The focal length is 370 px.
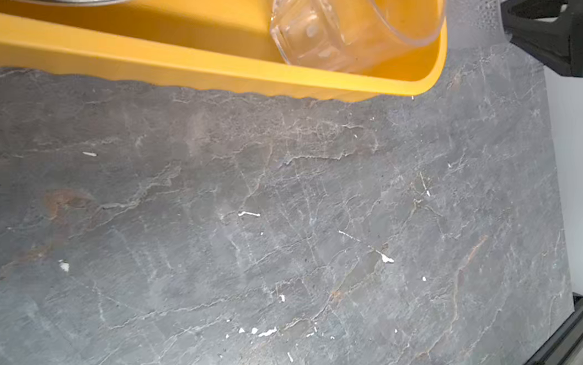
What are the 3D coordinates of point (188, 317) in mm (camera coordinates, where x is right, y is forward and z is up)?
(-59, 212, -73)

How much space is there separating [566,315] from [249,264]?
0.547m

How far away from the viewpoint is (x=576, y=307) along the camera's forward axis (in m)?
0.551

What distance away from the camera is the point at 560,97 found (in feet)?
1.883

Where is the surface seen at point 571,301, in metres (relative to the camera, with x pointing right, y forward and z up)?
(0.442, 0.529, -0.175)

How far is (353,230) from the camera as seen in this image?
292mm

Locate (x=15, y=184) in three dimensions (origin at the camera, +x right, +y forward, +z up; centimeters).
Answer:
(-12.4, 18.0, -0.2)

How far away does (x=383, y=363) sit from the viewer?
11.46 inches

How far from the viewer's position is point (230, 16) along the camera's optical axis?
0.817 feet

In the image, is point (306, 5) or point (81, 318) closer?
point (81, 318)

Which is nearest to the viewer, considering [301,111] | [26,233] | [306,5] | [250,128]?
[26,233]

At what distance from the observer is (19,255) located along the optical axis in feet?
0.579

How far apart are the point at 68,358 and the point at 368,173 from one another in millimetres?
231

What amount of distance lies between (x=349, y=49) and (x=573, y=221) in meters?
0.571

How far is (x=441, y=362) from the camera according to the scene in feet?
1.094

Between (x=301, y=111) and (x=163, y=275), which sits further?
(x=301, y=111)

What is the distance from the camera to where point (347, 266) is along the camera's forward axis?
284 mm

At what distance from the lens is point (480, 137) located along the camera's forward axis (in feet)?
1.379

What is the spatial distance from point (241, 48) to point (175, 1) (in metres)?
0.043

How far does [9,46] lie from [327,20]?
0.488 feet

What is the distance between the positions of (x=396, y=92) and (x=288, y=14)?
82mm

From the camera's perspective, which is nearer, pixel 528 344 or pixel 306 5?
pixel 306 5

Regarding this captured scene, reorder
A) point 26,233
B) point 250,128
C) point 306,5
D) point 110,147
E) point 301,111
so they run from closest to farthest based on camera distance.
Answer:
1. point 26,233
2. point 110,147
3. point 306,5
4. point 250,128
5. point 301,111
